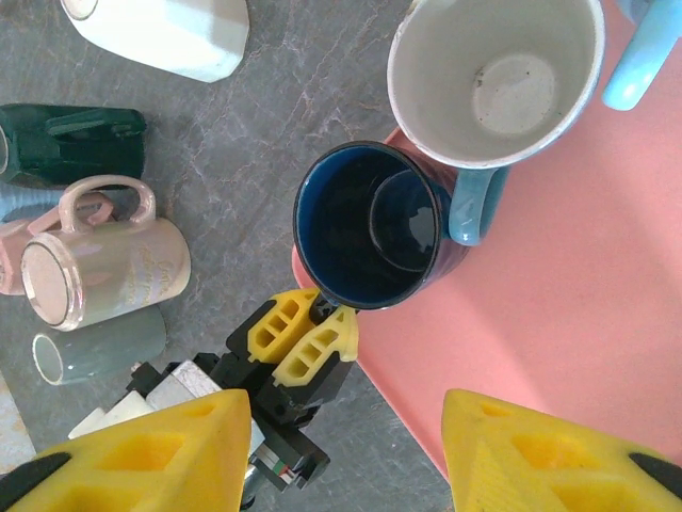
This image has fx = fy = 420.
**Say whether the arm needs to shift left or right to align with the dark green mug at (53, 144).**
Left, no doubt.

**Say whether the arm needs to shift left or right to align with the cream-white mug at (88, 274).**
Left, no doubt.

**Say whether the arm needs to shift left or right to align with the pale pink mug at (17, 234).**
Left, no doubt.

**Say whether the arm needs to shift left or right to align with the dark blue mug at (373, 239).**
Right, no doubt.

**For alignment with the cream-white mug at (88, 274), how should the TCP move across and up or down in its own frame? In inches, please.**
Shift 8.1 in to the left and 3.5 in down.

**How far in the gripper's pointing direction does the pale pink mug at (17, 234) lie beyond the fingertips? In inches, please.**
About 11.4 in, forward only.

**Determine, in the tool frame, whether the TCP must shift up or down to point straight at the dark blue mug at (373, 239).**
For pointing at the dark blue mug at (373, 239), the required vertical shift in the gripper's frame is down.

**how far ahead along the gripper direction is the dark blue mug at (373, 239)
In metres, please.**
About 0.194 m.

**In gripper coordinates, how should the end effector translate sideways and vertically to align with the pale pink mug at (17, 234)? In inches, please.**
The sideways and vertical offset from the gripper's axis to the pale pink mug at (17, 234) is 12.3 in to the left and 3.3 in down.

